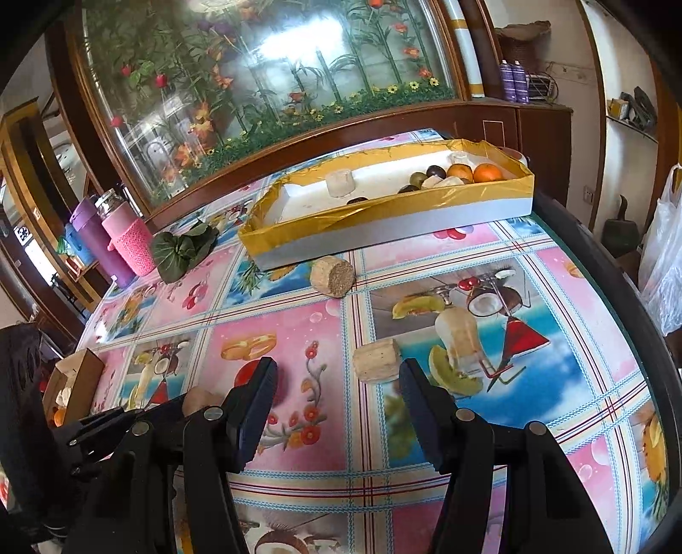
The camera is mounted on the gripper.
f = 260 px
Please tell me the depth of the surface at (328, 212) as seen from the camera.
Its depth is about 8.1 inches.

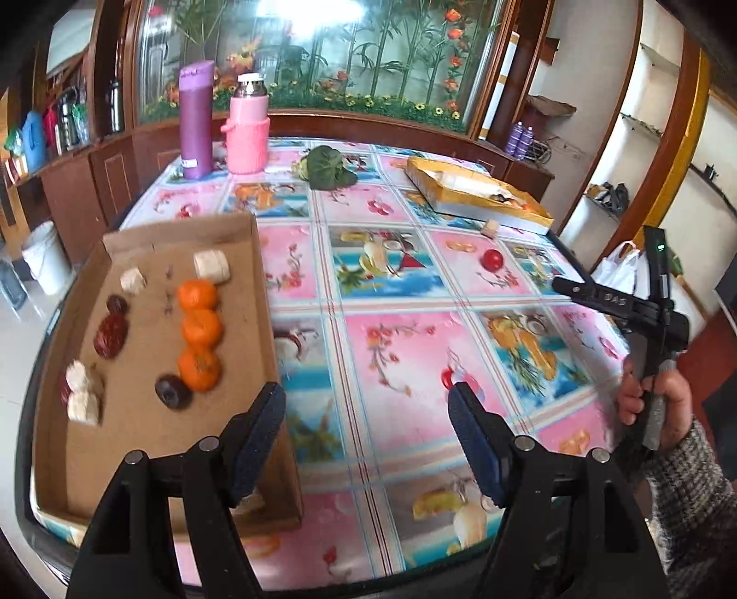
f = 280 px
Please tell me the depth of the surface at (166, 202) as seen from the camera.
Its depth is about 13.5 inches.

